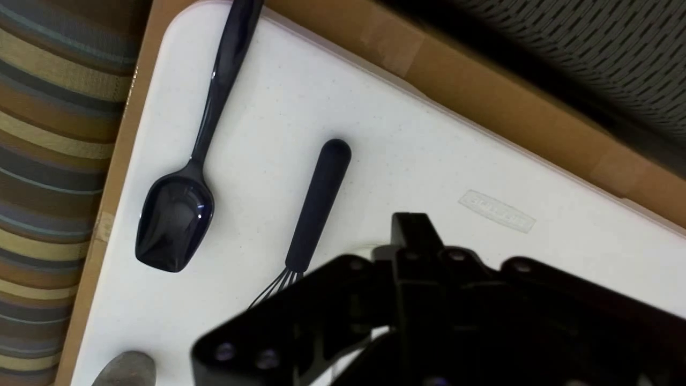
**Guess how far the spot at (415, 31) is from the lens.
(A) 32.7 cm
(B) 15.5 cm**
(A) 32.7 cm

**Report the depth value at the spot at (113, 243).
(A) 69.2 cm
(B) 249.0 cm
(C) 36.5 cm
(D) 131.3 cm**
(C) 36.5 cm

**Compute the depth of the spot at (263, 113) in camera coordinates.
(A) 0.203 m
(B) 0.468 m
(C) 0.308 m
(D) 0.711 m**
(C) 0.308 m

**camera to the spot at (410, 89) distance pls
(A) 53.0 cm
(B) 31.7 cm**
(B) 31.7 cm

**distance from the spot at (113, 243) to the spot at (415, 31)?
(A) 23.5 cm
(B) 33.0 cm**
(B) 33.0 cm

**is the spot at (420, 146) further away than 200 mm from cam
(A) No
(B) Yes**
(B) Yes

